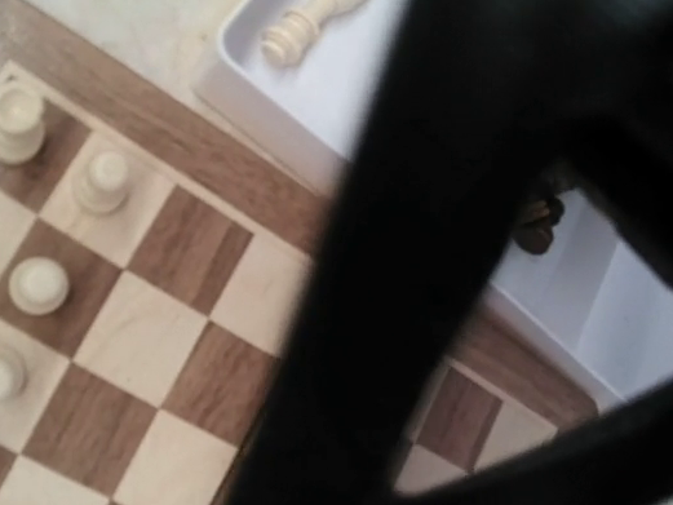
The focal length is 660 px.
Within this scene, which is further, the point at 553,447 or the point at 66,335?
the point at 66,335

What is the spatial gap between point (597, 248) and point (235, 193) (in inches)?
6.82

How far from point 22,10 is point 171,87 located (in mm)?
59

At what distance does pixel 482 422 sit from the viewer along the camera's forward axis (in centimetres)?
24.3

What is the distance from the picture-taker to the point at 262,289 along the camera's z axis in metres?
0.207

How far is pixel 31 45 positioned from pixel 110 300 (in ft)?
0.262

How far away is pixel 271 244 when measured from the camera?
210 millimetres

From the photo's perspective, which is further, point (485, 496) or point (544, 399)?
point (544, 399)

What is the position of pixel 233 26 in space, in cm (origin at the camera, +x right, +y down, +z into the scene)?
(-3.4, -7.4, 20.9)

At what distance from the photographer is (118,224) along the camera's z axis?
18.8 centimetres

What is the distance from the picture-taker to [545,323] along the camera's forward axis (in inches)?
11.00

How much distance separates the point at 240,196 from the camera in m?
0.206

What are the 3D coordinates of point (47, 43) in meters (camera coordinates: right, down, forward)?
(-0.086, -0.063, 0.182)

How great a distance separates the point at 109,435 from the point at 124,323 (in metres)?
0.033

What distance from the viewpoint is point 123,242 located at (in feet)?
0.617

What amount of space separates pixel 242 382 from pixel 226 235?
1.81 inches

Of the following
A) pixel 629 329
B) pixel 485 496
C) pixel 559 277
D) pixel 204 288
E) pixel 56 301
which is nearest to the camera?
pixel 485 496

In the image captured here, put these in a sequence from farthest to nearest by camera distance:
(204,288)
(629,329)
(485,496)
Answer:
(629,329), (204,288), (485,496)

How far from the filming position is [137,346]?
18.7 centimetres

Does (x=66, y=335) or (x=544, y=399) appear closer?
(x=66, y=335)

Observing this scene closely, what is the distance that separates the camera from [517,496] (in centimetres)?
7.7

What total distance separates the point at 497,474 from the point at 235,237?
139 mm

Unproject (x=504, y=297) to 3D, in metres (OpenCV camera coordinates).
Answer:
(0.061, 0.016, 0.235)
